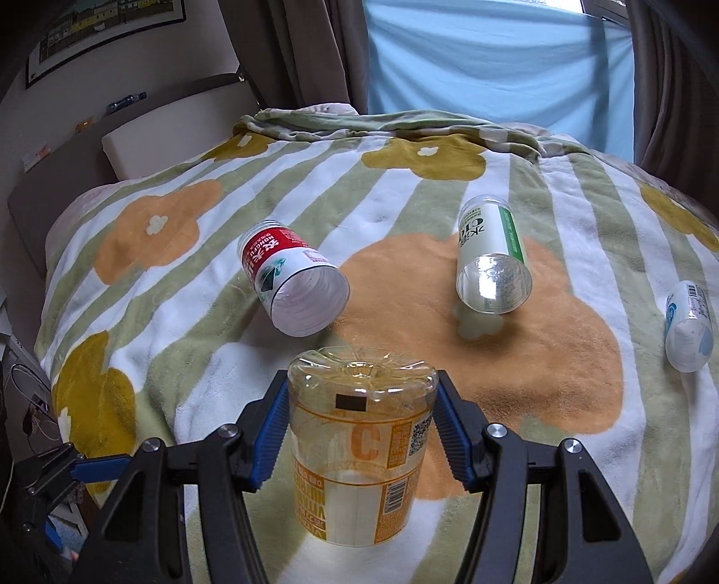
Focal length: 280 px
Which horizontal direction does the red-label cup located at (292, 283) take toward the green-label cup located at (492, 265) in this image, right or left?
right
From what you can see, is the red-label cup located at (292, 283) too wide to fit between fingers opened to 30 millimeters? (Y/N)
Y
